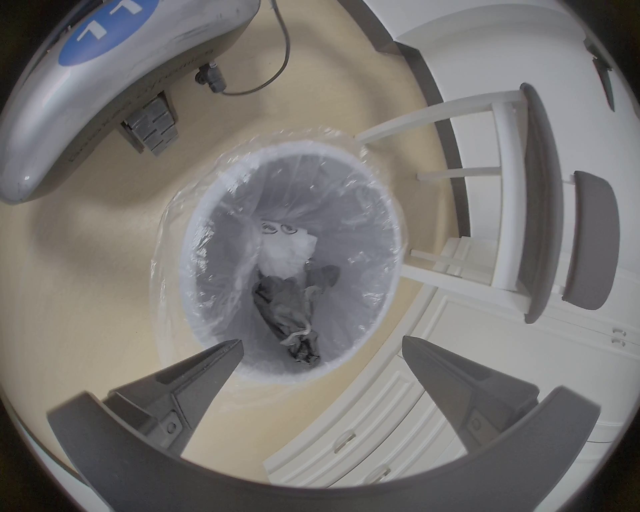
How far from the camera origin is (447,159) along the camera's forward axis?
0.771 m

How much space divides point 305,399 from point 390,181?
817 millimetres

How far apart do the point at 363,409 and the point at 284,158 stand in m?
0.793

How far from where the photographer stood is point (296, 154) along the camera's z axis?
118 mm

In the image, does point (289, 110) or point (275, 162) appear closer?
point (275, 162)

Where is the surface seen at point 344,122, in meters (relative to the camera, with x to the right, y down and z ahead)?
(0.065, -0.370, 0.403)

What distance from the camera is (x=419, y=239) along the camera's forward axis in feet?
2.342

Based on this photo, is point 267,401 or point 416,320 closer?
point 267,401

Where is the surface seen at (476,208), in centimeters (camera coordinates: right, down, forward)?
(96.8, -29.8, 82.4)

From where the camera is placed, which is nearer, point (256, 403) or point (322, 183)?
point (322, 183)

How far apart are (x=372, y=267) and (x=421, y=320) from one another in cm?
65.6

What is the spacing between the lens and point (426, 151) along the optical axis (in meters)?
0.662

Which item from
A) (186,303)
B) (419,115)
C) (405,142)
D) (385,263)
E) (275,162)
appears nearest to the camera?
(186,303)

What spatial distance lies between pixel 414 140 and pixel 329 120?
0.456 metres

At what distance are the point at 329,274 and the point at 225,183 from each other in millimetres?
163

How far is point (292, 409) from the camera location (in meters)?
0.476

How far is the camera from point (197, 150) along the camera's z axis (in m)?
0.243

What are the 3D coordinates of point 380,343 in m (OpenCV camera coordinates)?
(0.264, 0.383, 0.693)

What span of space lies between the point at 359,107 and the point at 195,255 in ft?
1.945

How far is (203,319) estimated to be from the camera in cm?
10.2

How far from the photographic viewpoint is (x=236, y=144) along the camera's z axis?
0.916 ft

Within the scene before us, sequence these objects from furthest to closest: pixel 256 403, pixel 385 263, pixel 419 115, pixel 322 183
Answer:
pixel 256 403 → pixel 419 115 → pixel 385 263 → pixel 322 183

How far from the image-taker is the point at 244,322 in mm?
150
